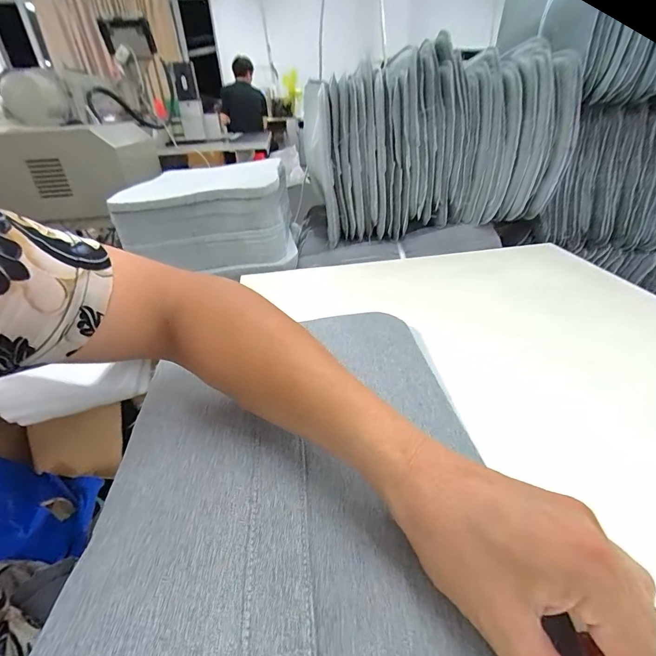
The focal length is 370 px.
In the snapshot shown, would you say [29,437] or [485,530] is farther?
[29,437]

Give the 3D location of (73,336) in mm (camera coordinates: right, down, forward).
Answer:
(-156, 5, 226)

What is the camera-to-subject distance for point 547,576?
0.470ft

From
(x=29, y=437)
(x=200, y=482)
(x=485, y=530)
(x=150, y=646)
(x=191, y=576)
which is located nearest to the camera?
(x=485, y=530)

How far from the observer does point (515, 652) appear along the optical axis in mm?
148

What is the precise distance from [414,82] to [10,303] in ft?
2.001

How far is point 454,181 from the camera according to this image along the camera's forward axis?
2.036 feet

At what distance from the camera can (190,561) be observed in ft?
0.675

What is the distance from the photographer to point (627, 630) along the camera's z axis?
0.136m

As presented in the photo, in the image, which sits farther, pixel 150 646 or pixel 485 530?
pixel 150 646

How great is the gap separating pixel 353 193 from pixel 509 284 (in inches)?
11.68

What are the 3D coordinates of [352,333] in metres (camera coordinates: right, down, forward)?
(0.027, 0.006, 0.406)

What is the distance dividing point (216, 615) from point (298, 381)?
124 millimetres

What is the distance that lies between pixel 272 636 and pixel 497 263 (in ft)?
1.795

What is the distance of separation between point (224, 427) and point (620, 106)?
772 mm

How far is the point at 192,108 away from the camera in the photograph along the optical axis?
5.715 ft

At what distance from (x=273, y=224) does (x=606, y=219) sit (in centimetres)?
64.9

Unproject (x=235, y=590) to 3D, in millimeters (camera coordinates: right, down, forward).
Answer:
(-48, 138, 193)

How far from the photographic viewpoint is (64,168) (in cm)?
101.5

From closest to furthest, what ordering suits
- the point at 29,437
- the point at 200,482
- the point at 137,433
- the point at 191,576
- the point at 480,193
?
1. the point at 191,576
2. the point at 200,482
3. the point at 137,433
4. the point at 480,193
5. the point at 29,437

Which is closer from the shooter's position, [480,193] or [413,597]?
[413,597]

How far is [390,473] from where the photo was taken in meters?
0.184

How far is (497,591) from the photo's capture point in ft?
0.494
